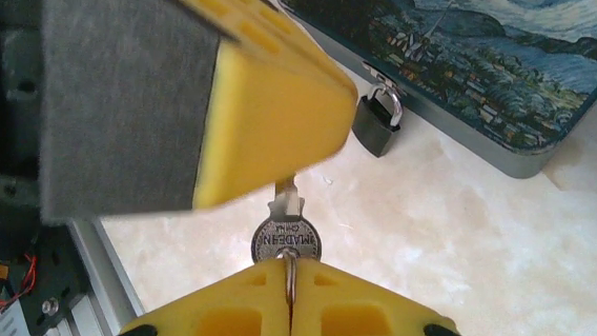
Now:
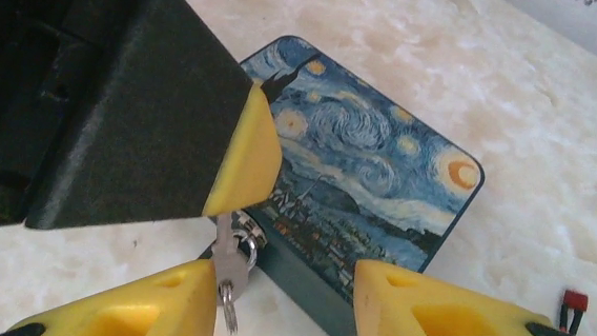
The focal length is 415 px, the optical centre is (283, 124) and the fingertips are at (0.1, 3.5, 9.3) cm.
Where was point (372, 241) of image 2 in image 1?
[524, 66]
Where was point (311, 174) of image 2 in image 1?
[439, 4]
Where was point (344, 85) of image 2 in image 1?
out of view
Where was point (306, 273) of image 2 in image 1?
[445, 115]
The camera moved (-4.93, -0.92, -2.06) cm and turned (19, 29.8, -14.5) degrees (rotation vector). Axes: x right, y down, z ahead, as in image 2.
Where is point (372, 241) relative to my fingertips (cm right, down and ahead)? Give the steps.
Match in image 1: (524, 66)
Lens distortion: small
With the camera's turn undone = (524, 66) rotated by (-19, -29.8, 14.5) degrees = (278, 235)
Disparity in x = 278 - 372 = -94 px
Pixels from centre = 278 - 283 = -5 px
Depth = (focal length × move right - pixels from centre × move ahead) / disparity = (415 × (-4.93) - (-5) × (-2.06)) / (-94) = (-2045.95 - 10.3) / (-94) = -2056.25 / (-94) = 21.9 cm
Right of the camera = (x - centre x) × depth / focal length = (372 - 283) × 21.9 / 415 = 4.7 cm
Down from the camera = (y - centre y) × depth / focal length = (241 - 124) × 21.9 / 415 = 6.2 cm
Offset = (right, down, depth) - fingertips = (4.7, 6.2, 21.9) - (0.1, 3.5, 9.3) = (4.6, 2.7, 12.6) cm
If I closed now, would that point be between the fingertips? no
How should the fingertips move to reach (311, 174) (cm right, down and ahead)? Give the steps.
Match in image 1: (439, 4)
Lens distortion: small
With the camera's turn undone = (439, 4) rotated by (-19, -29.8, 14.5) degrees = (221, 162)
Disparity in x = 221 - 311 = -90 px
Pixels from centre = 221 - 283 = -62 px
Depth = (focal length × move right - pixels from centre × move ahead) / disparity = (415 × (-4.93) - (-62) × (-2.06)) / (-90) = (-2045.95 - 127.72) / (-90) = -2173.67 / (-90) = 24.2 cm
Right of the camera = (x - centre x) × depth / focal length = (311 - 283) × 24.2 / 415 = 1.6 cm
Down from the camera = (y - centre y) × depth / focal length = (174 - 124) × 24.2 / 415 = 2.9 cm
Offset = (right, down, depth) - fingertips = (1.6, 2.9, 24.2) - (0.1, 3.5, 9.3) = (1.5, -0.6, 14.9) cm
If I closed now, would that point be between the fingertips? no
